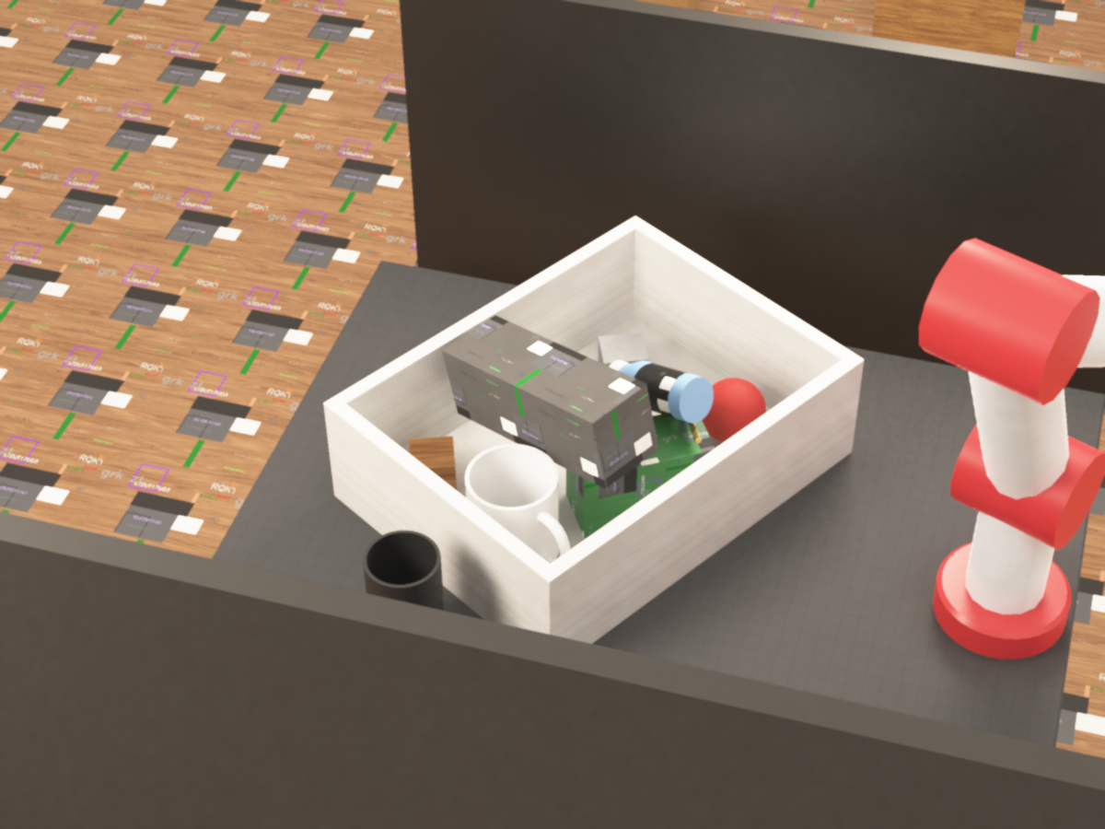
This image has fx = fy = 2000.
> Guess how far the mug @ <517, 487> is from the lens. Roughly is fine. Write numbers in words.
Six feet.
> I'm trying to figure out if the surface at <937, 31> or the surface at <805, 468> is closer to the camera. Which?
The surface at <805, 468>.
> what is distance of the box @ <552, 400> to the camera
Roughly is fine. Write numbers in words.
Six feet.
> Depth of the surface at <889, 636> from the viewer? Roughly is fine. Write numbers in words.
Six feet.
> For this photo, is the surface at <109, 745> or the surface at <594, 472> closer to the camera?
The surface at <109, 745>.
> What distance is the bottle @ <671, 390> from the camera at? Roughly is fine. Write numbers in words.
Six feet.
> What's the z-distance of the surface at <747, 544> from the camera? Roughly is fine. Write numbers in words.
Six feet.
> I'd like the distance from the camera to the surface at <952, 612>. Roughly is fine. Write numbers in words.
Six feet.
